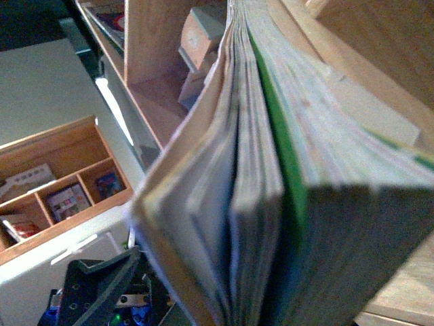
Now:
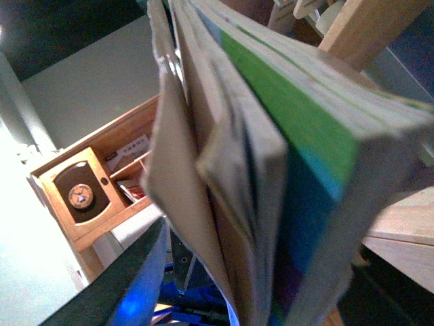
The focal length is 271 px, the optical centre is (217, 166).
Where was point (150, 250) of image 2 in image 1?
on the gripper
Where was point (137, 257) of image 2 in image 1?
on the gripper
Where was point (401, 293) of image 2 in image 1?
on the gripper
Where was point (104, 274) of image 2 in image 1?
on the gripper
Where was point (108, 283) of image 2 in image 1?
on the gripper
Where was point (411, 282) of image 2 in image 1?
on the gripper
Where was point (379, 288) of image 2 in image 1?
on the gripper
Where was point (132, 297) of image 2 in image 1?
on the gripper
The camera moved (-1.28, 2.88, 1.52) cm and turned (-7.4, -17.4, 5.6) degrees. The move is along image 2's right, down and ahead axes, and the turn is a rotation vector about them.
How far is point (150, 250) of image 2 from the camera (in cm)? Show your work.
Match in image 1: it moves with the camera, so can't triangulate
Depth: about 8.0 cm
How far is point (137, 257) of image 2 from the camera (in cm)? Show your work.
Match in image 1: it moves with the camera, so can't triangulate
Depth: about 7.7 cm
